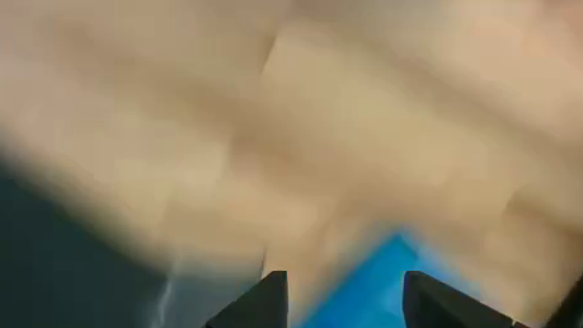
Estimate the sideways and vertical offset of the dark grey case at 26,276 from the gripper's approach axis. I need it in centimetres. It's 18.5 cm left and 5.9 cm down.
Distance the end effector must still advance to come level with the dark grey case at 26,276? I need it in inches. The dark grey case at 26,276: 4.9 in.
